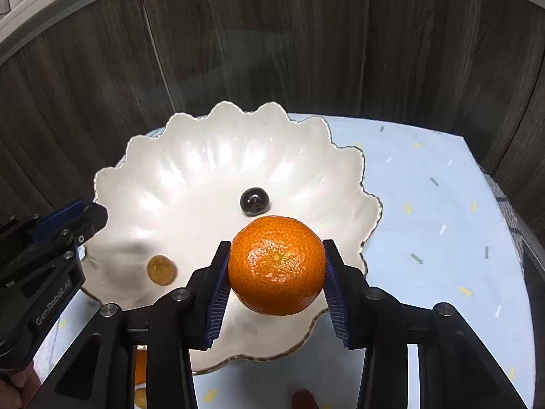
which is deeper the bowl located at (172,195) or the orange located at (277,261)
the bowl
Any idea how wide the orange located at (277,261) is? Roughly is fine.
39 mm
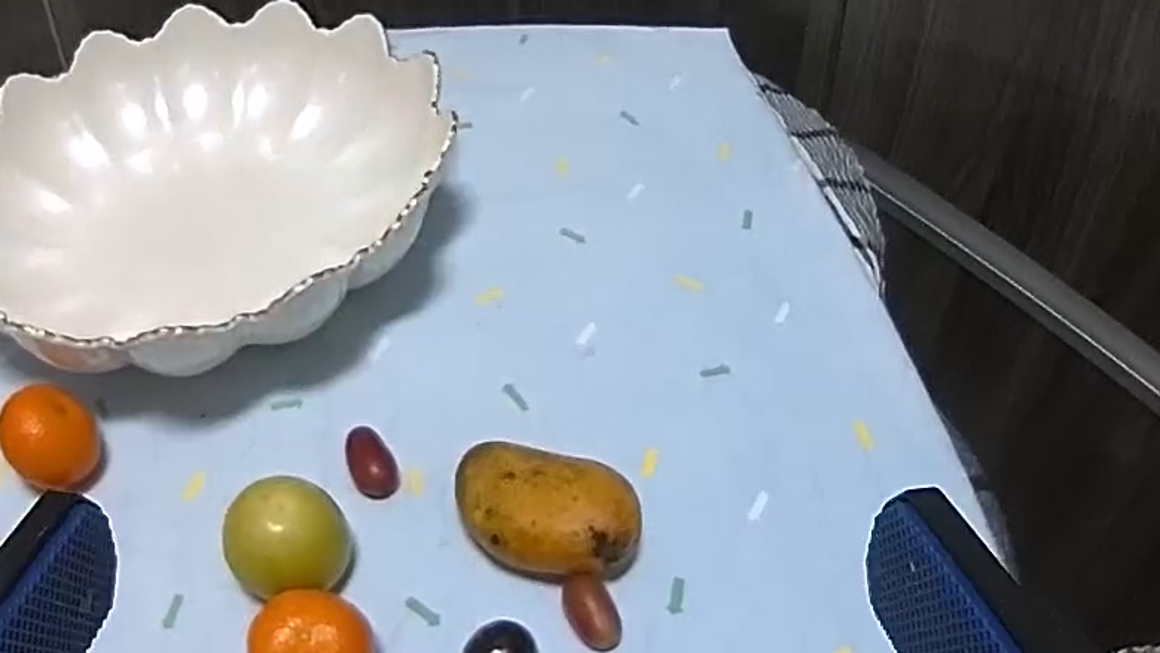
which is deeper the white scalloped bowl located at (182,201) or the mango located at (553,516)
the white scalloped bowl
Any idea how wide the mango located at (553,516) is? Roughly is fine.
46 mm
